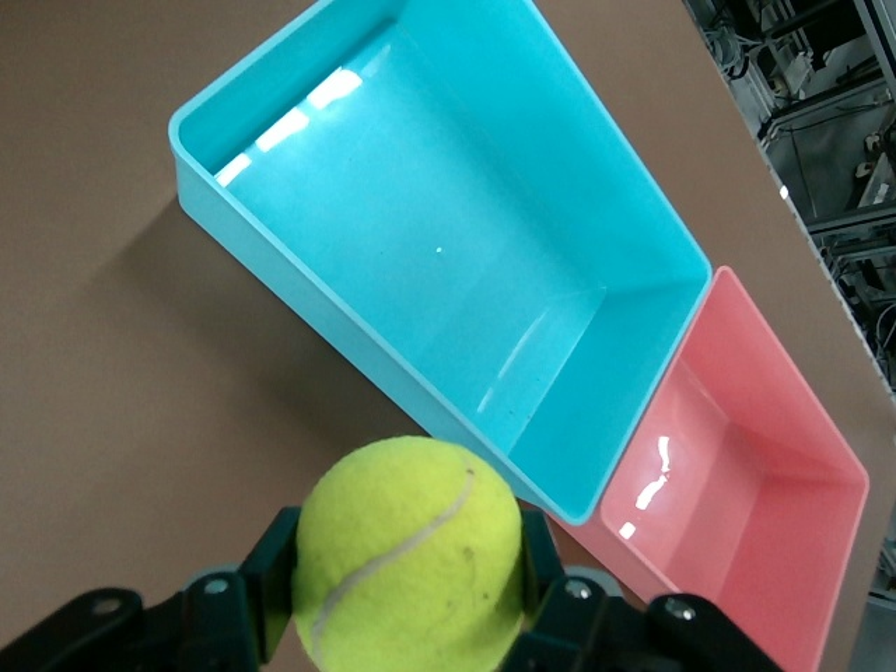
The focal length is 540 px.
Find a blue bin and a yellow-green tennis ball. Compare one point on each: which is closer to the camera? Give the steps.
Blue bin: pixel (448, 268), depth ≈ 42.3 cm
Yellow-green tennis ball: pixel (409, 553), depth ≈ 12.5 cm
Comparison: 12.5 < 42.3
Answer: yellow-green tennis ball
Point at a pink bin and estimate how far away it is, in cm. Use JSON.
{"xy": [742, 492], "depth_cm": 59.3}
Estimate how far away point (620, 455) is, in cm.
36.5
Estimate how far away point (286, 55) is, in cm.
28.4
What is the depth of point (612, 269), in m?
0.486
